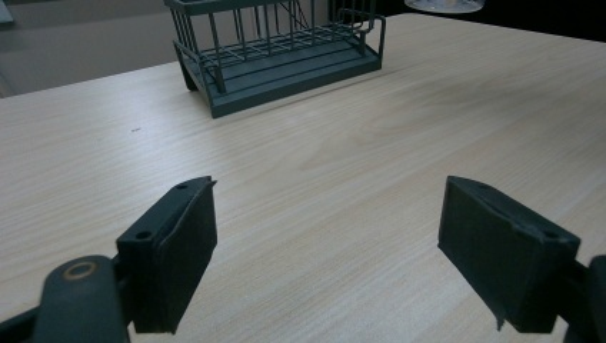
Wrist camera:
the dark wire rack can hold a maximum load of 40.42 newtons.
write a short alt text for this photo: an open black gripper above a pale wood-grain table with a dark wire rack in the background.
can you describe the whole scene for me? two dark gripper fingers are spread open over a light wood-look table. a dark wire rack with a slatted-looking base sits at the back, and part of a clear, shiny object shows at the top edge. the middle of the table is empty.
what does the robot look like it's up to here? the gripper is held open over a mostly bare table, but it's not clear what it's about to do.
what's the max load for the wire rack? 40.42 newtons
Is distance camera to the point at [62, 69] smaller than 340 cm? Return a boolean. True
